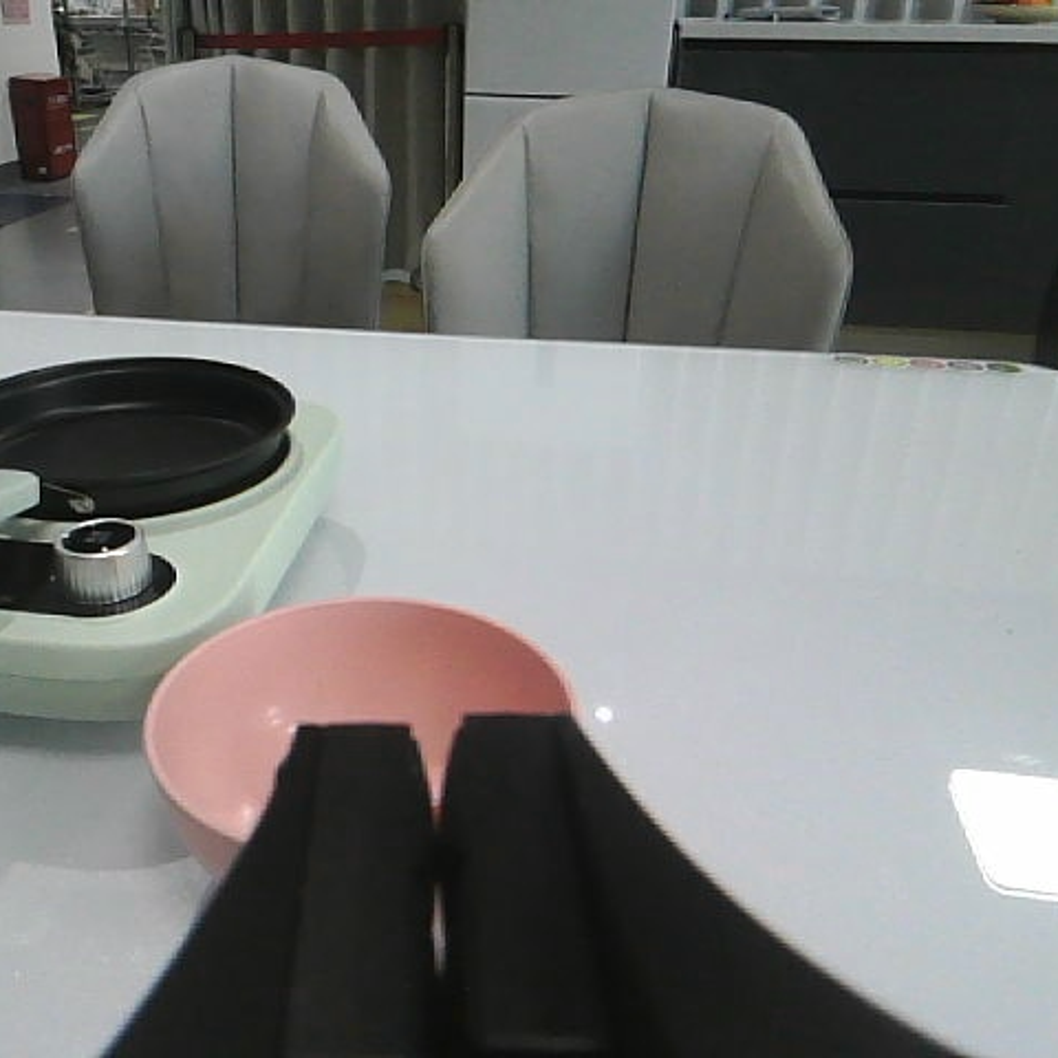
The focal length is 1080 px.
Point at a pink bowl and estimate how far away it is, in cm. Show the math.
Position in the image: (408, 662)
Edge pixels: (156, 774), (528, 642)
Apparent span = √((528 − 156)² + (774 − 642)²) = 395 px
Physical span ≈ 13.0 cm
Depth = focal length × physical span / apparent span = 1080 × 13.0 / 395 = 35.5 cm
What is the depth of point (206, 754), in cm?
35.2
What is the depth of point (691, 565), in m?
0.544
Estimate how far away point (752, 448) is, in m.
0.682
